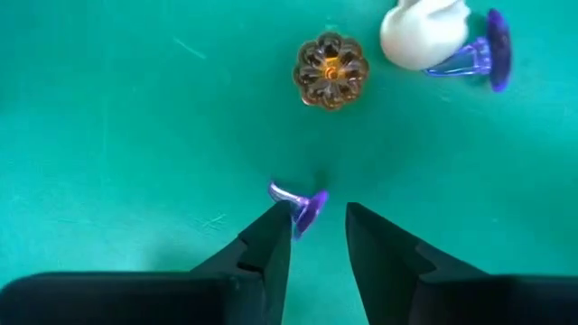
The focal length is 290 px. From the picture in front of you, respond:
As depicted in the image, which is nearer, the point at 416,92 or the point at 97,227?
the point at 416,92

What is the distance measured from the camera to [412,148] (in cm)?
9.8

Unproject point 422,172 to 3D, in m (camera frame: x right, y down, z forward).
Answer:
(0.045, 0.003, 0.100)

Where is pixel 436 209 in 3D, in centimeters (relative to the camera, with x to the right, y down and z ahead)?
(5.2, 1.7, 10.5)

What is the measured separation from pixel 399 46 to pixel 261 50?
1.59 inches

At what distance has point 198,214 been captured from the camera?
114mm

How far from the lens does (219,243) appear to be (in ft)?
0.386

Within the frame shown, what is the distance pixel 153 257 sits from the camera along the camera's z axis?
0.406ft

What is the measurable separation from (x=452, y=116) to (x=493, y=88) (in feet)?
0.045

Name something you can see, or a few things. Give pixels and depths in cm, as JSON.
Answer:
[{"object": "orange pumpkin", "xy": [331, 70], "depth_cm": 8.2}, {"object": "cream skull", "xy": [422, 35], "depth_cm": 7.1}, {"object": "tiny purple trinket", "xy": [300, 205], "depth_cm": 10.7}]

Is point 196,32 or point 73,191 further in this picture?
point 73,191

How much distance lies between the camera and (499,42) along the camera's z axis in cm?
8.1

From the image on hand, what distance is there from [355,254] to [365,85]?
0.053 meters

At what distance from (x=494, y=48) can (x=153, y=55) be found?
0.337 feet

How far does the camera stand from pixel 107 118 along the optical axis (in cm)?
10.3

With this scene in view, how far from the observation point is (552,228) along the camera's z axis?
10.4cm

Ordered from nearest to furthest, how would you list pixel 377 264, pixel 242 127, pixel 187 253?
pixel 377 264 < pixel 242 127 < pixel 187 253

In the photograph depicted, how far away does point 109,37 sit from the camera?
0.305ft
